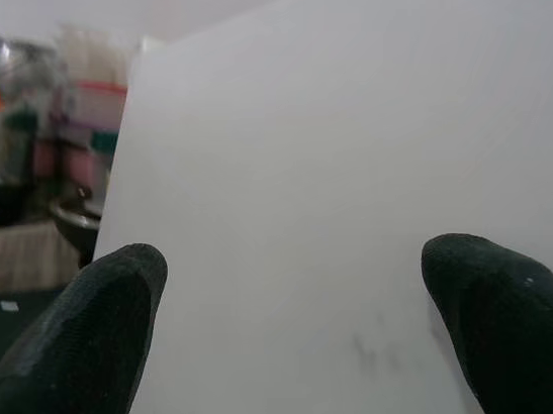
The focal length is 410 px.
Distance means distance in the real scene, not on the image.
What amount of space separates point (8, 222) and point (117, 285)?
3.397 ft

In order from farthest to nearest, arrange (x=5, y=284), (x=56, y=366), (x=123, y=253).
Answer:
(x=5, y=284) → (x=123, y=253) → (x=56, y=366)

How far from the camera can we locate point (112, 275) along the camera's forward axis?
0.07m

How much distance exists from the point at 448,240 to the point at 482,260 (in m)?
0.01

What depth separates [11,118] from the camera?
909 mm

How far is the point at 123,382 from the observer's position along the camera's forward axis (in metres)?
0.07

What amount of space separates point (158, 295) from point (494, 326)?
0.07 metres

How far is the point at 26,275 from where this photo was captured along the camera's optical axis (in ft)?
3.09

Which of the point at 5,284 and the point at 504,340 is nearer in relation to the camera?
the point at 504,340

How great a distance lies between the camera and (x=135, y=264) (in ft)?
0.25

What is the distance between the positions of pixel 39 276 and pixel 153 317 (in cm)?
102.0

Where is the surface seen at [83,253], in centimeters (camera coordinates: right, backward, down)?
(-41.1, -86.0, 10.0)

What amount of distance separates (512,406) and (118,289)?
0.07 meters

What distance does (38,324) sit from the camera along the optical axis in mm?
67

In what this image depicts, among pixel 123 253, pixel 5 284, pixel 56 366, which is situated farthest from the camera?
pixel 5 284

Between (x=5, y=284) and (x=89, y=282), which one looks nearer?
(x=89, y=282)

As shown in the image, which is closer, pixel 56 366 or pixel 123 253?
pixel 56 366

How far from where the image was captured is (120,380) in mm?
74

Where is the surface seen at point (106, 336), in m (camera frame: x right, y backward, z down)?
(-0.030, -0.071, 0.023)

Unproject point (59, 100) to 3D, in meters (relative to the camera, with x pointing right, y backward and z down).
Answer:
(-0.537, -0.998, -0.264)

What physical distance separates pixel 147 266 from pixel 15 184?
104.0 centimetres

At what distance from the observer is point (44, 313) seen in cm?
7.2

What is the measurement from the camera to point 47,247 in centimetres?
95.2
